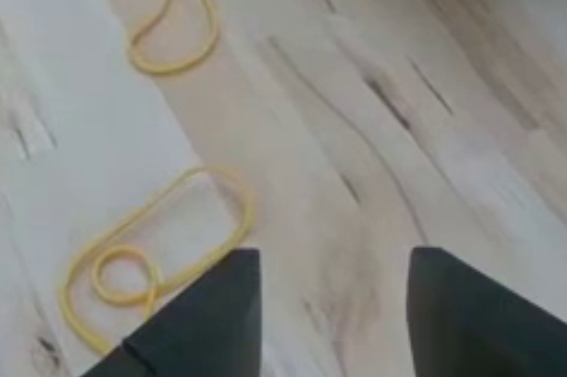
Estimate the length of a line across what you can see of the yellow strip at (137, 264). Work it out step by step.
True size ≈ 7.7 cm
Edges: (67, 323), (240, 181)
Size in pixels = sqrt((240 - 67)^2 + (323 - 181)^2) = 224 px
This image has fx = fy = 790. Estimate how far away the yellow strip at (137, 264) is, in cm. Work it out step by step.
Depth = focal length * true size / size in pixels = 790 * 7.7 / 224 = 27.2 cm
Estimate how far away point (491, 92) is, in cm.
32.1
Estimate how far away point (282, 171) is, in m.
0.289
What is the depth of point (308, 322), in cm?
25.7
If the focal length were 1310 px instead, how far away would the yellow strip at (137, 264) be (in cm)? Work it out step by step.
Depth = focal length * true size / size in pixels = 1310 * 7.7 / 224 = 45.0 cm
